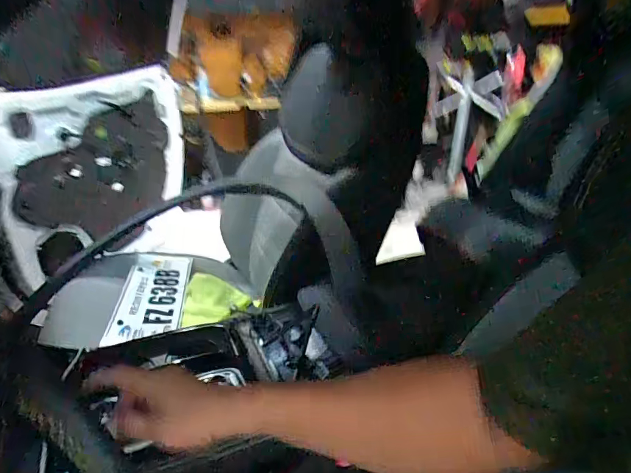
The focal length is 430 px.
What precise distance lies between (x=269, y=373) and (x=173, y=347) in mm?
165

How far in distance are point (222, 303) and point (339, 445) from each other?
0.584 meters

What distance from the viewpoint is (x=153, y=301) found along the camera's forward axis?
3.162 feet

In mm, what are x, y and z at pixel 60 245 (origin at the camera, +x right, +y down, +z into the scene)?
(-813, 28, 1335)

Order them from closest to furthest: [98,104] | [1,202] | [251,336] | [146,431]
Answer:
[146,431], [251,336], [1,202], [98,104]

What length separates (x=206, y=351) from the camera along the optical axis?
25.86 inches

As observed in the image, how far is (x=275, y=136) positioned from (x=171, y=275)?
0.440 meters

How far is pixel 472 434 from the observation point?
361 mm

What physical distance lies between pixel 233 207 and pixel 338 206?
33.7 centimetres

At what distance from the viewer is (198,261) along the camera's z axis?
3.834 ft

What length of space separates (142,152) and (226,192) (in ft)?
3.638

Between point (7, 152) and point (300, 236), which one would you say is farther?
point (7, 152)

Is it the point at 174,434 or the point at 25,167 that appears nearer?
the point at 174,434

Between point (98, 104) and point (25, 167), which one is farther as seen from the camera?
point (98, 104)

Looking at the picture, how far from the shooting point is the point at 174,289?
1020mm

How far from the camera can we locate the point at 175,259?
113.3 centimetres

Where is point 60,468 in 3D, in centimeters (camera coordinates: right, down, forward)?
(-18.3, 16.6, 29.9)

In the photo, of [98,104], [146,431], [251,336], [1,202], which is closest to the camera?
[146,431]

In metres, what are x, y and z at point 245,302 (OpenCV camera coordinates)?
(-0.155, 0.144, 0.949)

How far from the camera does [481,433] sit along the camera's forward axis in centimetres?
36.0

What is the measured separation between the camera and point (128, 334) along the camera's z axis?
2.792 feet

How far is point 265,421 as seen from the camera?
0.382 meters

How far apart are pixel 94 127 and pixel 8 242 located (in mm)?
551
